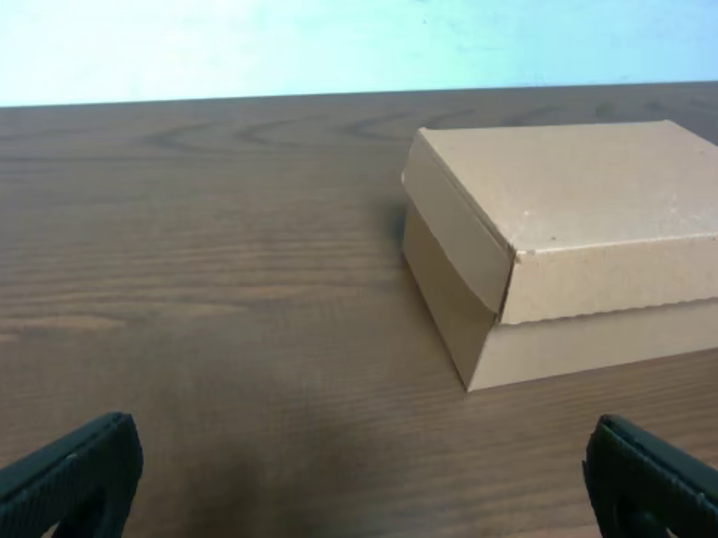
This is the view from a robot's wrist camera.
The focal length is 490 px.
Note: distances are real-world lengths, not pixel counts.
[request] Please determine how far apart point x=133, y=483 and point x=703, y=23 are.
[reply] Roughly 89.1 centimetres
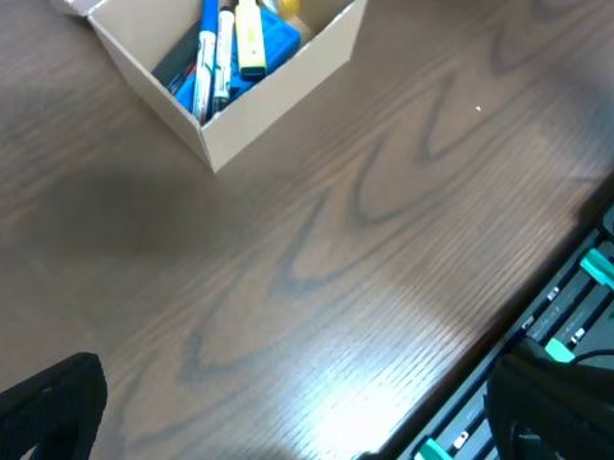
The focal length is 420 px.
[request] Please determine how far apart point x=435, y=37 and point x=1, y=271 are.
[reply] Roughly 49.8 centimetres
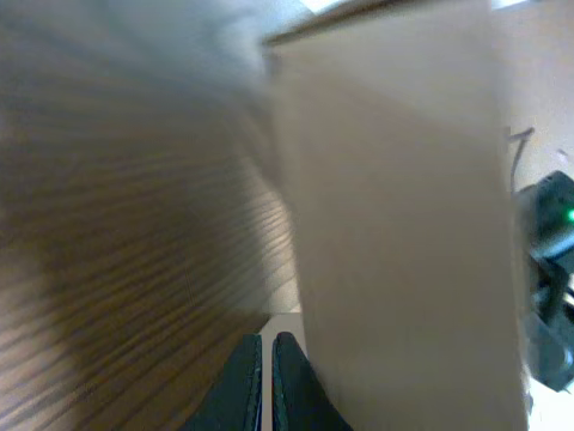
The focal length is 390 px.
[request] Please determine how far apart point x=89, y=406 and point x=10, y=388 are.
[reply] Roughly 3.4 centimetres
